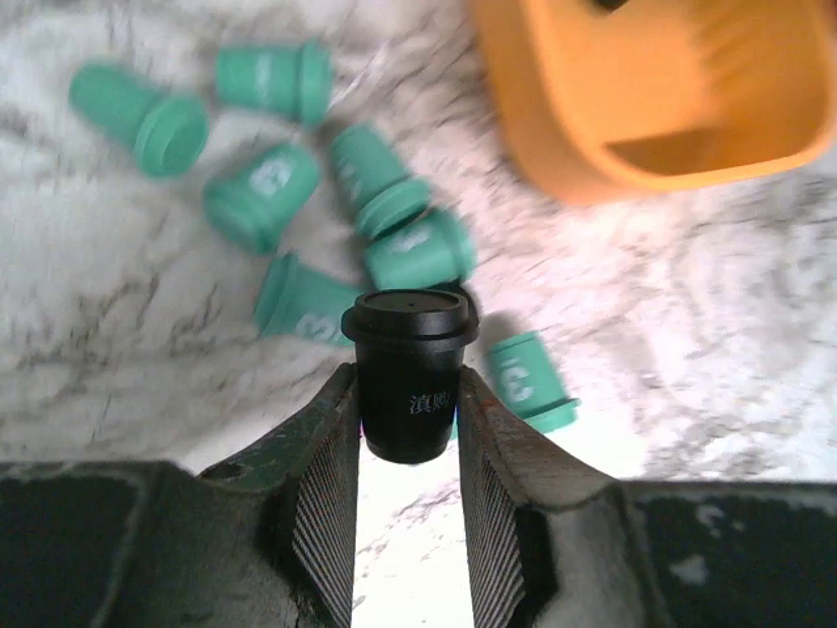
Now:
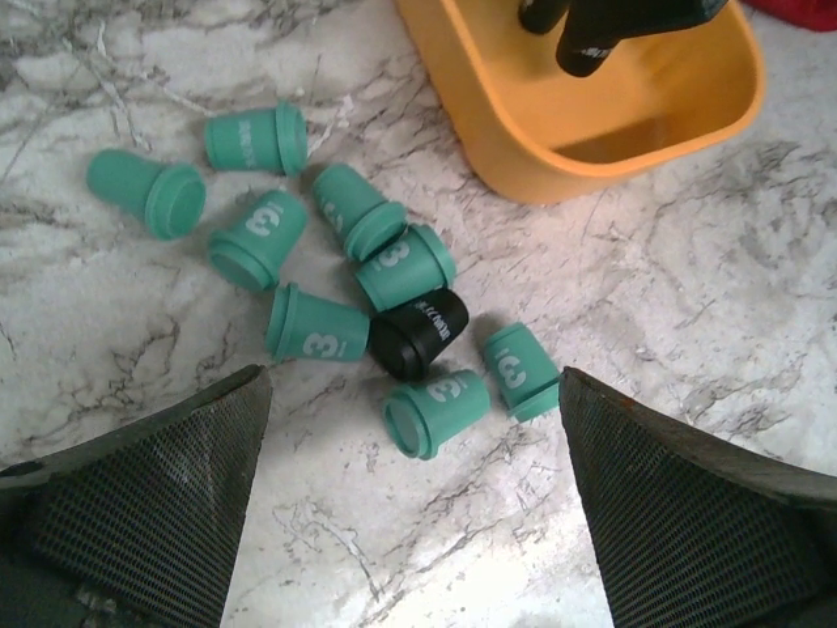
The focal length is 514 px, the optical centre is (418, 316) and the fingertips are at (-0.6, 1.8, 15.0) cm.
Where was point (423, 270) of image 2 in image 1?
[437, 259]
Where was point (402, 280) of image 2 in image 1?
[413, 267]
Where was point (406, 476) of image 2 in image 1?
[385, 476]
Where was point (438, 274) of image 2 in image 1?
[453, 266]
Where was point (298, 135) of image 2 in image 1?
[324, 83]
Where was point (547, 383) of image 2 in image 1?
[552, 404]
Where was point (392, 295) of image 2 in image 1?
[400, 281]
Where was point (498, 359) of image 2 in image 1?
[504, 367]
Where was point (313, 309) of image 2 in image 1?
[312, 286]
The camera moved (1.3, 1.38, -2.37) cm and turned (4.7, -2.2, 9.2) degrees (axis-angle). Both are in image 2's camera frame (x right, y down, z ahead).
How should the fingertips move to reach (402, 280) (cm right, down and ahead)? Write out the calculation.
Same point in image 1: (413, 267)
Lens distortion: small
With the camera's turn undone = (413, 267) rotated by (-4.7, 2.2, -9.2) degrees = (428, 309)
Disparity in y = 309 − 280 = 29 px
Pixels from centre = 309 − 316 = -7 px
Depth = (focal length × move down − pixels from centre × move ahead) / disparity = (514 × 1.38 − (-7) × (-2.37)) / 29 = (709.32 − 16.59) / 29 = 692.73 / 29 = 23.9 cm
Right of the camera = (x − centre x) × depth / focal length = (402 − 418) × 23.9 / 514 = -0.7 cm
Down from the camera = (y − centre y) × depth / focal length = (280 − 316) × 23.9 / 514 = -1.7 cm
From the fingertips = (right, down, depth) − fingertips = (-0.7, -1.7, 23.9) − (-0.6, 1.8, 15.0) = (-0.1, -3.5, 8.9) cm
Between the fingers? no
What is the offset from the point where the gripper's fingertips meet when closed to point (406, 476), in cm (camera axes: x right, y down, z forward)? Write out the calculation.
Same point in image 1: (385, 476)
Lens distortion: small
With the camera's turn undone = (385, 476) rotated by (-4.7, 2.2, -9.2) degrees = (434, 525)
Disparity in y = 525 − 476 = 49 px
Pixels from centre = 525 − 316 = 209 px
Depth = (focal length × move down − pixels from centre × move ahead) / disparity = (514 × 1.38 − 209 × (-2.37)) / 49 = (709.32 − (-495.33)) / 49 = 1204.65 / 49 = 24.6 cm
Right of the camera = (x − centre x) × depth / focal length = (406 − 418) × 24.6 / 514 = -0.6 cm
Down from the camera = (y − centre y) × depth / focal length = (476 − 316) × 24.6 / 514 = 7.7 cm
From the fingertips = (right, down, depth) − fingertips = (-0.6, 7.7, 24.6) − (-0.6, 1.8, 15.0) = (0.0, 5.9, 9.6) cm
Between the fingers? no
